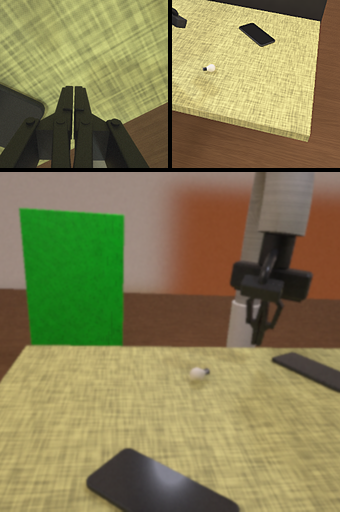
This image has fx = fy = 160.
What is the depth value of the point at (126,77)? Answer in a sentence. The depth is 0.165 m.
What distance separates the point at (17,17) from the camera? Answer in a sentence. Its depth is about 0.131 m.
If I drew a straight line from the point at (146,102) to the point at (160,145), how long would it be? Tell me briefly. About 1.550 m apart.
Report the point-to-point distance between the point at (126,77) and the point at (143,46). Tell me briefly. Best guess: 0.034 m.
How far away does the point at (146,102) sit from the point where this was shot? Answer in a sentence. Its depth is about 0.181 m.
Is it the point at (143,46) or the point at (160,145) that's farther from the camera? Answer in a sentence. The more distant is the point at (160,145).
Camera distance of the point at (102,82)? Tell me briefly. Maybe 0.165 m.
